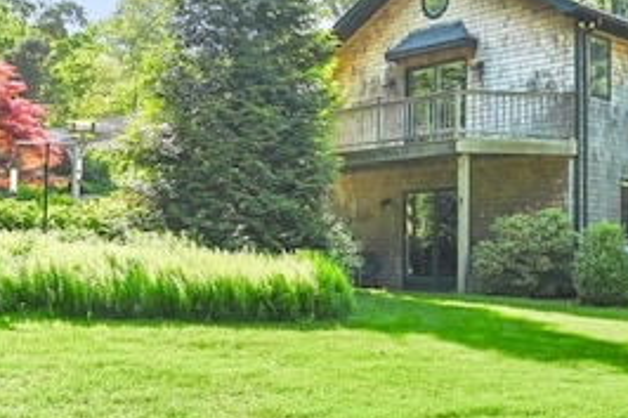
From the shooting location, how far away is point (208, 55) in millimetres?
11818

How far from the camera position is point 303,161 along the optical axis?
38.1 feet

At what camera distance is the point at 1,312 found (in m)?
7.14

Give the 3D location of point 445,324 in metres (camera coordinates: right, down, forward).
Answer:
(1.26, 1.11, 8.11)

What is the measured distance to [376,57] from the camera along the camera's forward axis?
18663 mm

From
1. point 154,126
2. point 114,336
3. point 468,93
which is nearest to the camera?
point 114,336

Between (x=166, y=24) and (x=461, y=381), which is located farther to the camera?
(x=166, y=24)

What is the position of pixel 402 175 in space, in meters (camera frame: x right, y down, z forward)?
(1.83, -0.67, 17.51)

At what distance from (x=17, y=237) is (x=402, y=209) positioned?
31.6ft

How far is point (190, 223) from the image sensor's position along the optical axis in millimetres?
11059

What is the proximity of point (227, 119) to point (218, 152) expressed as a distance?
1.65 feet

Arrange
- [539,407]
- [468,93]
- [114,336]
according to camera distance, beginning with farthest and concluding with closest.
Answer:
[468,93] → [114,336] → [539,407]

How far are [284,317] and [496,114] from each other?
8628 millimetres

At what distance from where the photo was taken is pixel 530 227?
13.5 metres

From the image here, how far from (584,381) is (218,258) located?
396 centimetres

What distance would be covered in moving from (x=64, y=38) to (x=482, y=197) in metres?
22.7

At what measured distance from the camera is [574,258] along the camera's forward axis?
13.1m

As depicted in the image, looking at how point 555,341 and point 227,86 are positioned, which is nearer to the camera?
point 555,341

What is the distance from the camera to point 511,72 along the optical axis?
15846 millimetres

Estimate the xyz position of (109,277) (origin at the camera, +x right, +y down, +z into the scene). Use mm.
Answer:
(-1680, 581, 7469)

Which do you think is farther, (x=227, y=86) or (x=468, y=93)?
(x=468, y=93)

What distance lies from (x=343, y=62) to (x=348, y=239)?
842 centimetres

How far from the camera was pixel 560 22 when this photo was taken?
15.1m
